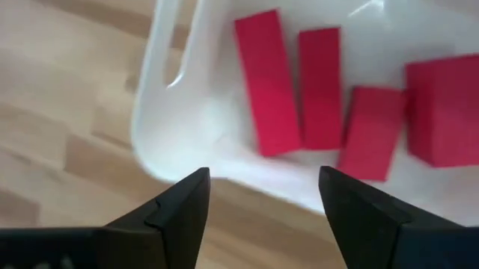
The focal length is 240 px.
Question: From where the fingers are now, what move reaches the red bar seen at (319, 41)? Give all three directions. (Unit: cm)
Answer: 3.6cm right, 5.7cm up and 6.4cm forward from the fingertips.

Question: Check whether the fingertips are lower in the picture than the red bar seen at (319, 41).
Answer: Yes.

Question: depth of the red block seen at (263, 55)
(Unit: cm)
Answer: 15.3cm or so.

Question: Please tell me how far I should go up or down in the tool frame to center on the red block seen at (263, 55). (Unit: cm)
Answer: 4.8cm up relative to the gripper axis.

